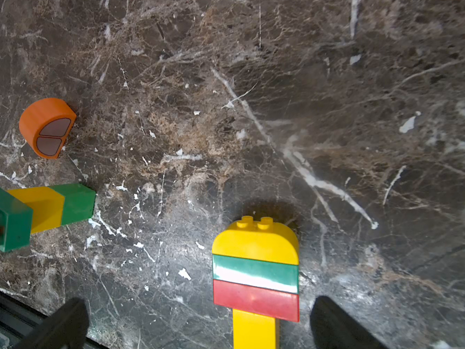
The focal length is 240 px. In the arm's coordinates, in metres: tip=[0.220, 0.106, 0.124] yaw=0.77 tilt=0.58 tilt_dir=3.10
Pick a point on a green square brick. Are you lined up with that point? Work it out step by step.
Green square brick: at (12, 212)
Where the gripper would land: (248, 243)
Error right in the picture ≈ -0.174 m
Error up in the picture ≈ 0.018 m
Picture right, in the arm's axes = (cos(yaw), sin(yaw)) = (cos(0.77), sin(0.77)) = (0.718, 0.696)
Picture up, in the arm's axes = (-sin(yaw), cos(yaw)) = (-0.696, 0.718)
Move = error right × picture right + error up × picture up = -0.174 × (0.718, 0.696) + 0.018 × (-0.696, 0.718) = (-0.137, -0.108) m
Goal = tip + move = (0.220, 0.106) + (-0.137, -0.108) = (0.083, -0.002) m
Distance to move = √((-0.137)² + (-0.108)²) = 0.174 m
Lined up (within 0.02 m)? 0.174 ≥ 0.02, so no
